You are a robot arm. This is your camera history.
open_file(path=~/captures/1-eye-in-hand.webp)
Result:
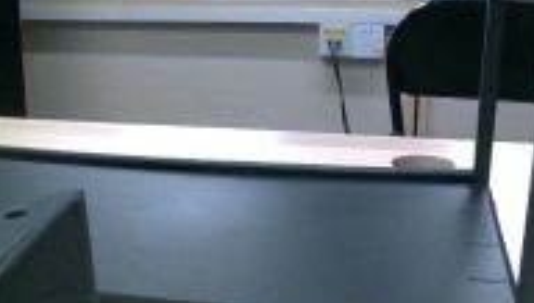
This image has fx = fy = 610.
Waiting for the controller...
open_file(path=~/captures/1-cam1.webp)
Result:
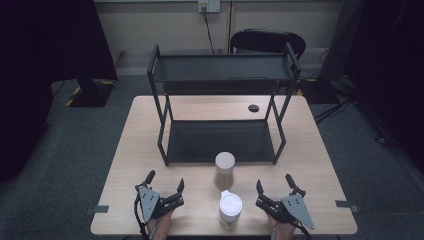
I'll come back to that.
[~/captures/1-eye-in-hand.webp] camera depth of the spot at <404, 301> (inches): 10
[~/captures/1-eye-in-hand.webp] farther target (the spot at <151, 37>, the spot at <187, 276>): spot at <151, 37>
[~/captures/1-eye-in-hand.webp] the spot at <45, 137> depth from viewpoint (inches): 23
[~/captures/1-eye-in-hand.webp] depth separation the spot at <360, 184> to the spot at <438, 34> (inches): 21
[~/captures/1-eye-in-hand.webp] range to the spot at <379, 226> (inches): 13
